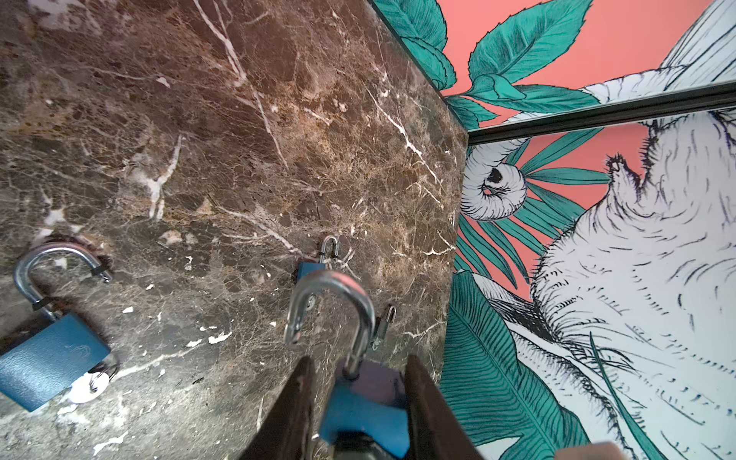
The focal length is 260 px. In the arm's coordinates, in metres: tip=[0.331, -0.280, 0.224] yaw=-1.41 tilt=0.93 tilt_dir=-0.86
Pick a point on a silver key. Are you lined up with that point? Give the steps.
Silver key: pixel (85, 388)
Going straight down, the gripper lands at: (356, 370)
Offset right in the image ≈ -0.058 m
Offset up in the image ≈ -0.067 m
Image right, in the arm's axes = (cos(yaw), sin(yaw)) = (cos(-1.41), sin(-1.41)) = (0.160, -0.987)
Image up, in the arm's axes = (-sin(yaw), cos(yaw)) = (0.987, 0.160)
Move = offset right × image right + offset up × image up = -0.058 × (0.160, -0.987) + (-0.067) × (0.987, 0.160) = (-0.075, 0.047) m
Target = tip + move = (0.331, -0.280) + (-0.075, 0.047) = (0.256, -0.233) m
Length of the move = √((-0.075)² + 0.047²) = 0.089 m
Lined up (within 0.02 m)? 0.089 ≥ 0.02, so no
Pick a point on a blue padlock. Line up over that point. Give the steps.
Blue padlock: pixel (366, 418)
Going straight down, the gripper lands at: (356, 370)
Offset right in the image ≈ 0.002 m
Offset up in the image ≈ -0.017 m
Image right, in the arm's axes = (cos(yaw), sin(yaw)) = (cos(-1.41), sin(-1.41)) = (0.160, -0.987)
Image up, in the arm's axes = (-sin(yaw), cos(yaw)) = (0.987, 0.160)
Move = offset right × image right + offset up × image up = 0.002 × (0.160, -0.987) + (-0.017) × (0.987, 0.160) = (-0.016, -0.005) m
Target = tip + move = (0.331, -0.280) + (-0.016, -0.005) = (0.315, -0.285) m
Length of the move = √((-0.016)² + (-0.005)²) = 0.017 m
Lined up before moving (within 0.02 m)? 0.017 < 0.02, so yes
